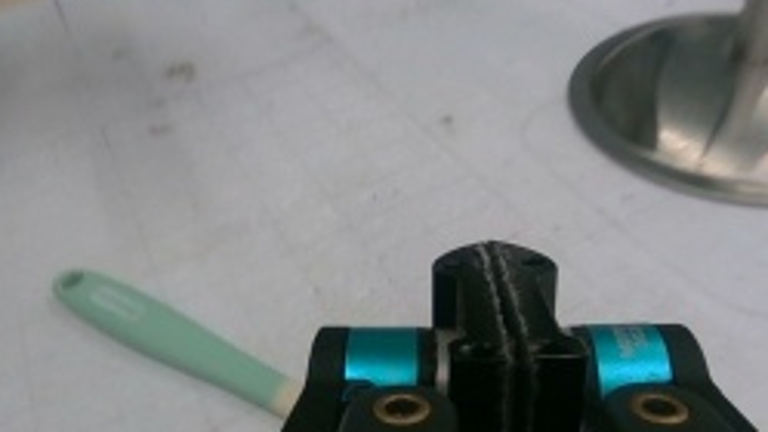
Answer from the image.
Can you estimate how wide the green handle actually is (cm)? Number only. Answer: 1.6
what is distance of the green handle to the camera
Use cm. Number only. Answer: 22.8
